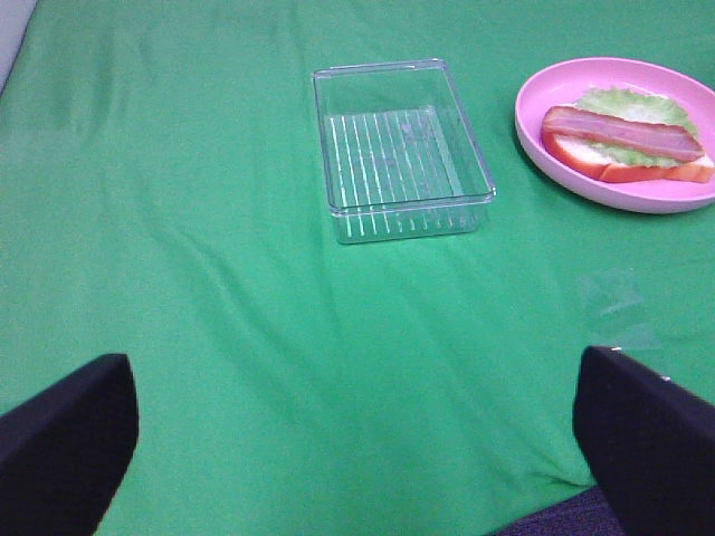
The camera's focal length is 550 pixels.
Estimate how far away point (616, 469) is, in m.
0.106
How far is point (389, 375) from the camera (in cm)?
38.6
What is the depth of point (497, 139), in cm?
54.8
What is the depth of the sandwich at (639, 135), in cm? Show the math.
Physical span ≈ 13.9 cm
Opposite edges: (541, 135), (696, 135)
Span in pixels = 696 − 541 = 155 px
Distance from the camera = focal length × physical span ÷ span in pixels = 550 × 13.9 ÷ 155 = 49.3 cm
